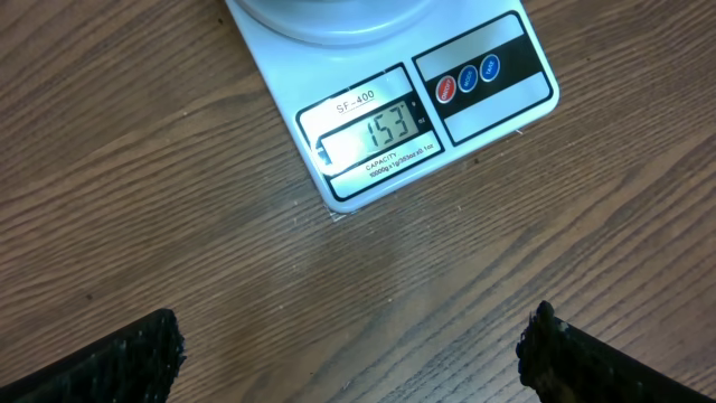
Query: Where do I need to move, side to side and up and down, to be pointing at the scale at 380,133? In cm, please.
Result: 1.3 centimetres right / 1.7 centimetres up
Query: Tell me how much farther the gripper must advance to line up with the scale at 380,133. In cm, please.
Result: 13.0 centimetres
